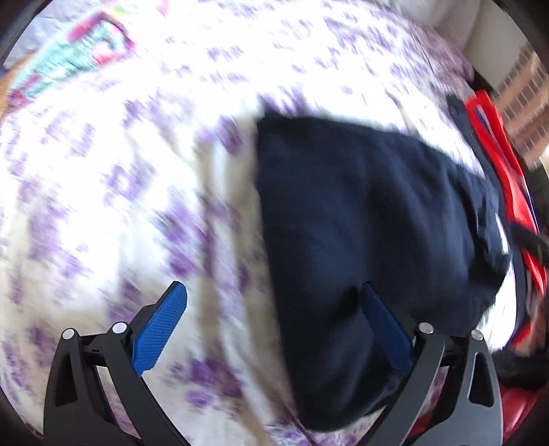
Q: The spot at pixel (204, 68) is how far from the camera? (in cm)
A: 19.2 centimeters
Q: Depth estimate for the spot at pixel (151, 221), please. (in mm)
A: 120 millimeters
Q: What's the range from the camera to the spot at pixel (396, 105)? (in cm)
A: 23.5 centimeters
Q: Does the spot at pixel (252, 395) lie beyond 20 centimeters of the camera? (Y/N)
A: N
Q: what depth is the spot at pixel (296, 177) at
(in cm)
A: 12.6 centimeters
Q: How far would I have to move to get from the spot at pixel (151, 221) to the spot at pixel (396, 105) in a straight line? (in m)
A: 0.334 meters
